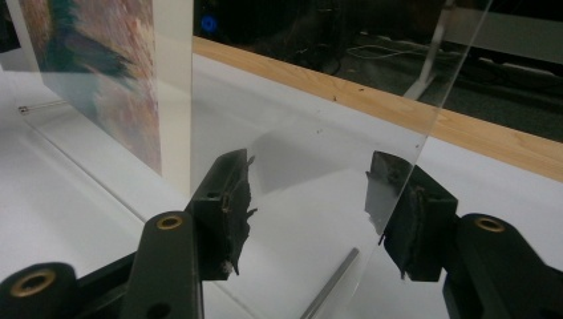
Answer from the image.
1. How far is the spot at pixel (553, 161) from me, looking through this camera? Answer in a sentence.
That's 26 cm.
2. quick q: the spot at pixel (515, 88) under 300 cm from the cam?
Yes.
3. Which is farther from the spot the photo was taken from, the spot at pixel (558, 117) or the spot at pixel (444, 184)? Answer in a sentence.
The spot at pixel (558, 117) lies farther out.
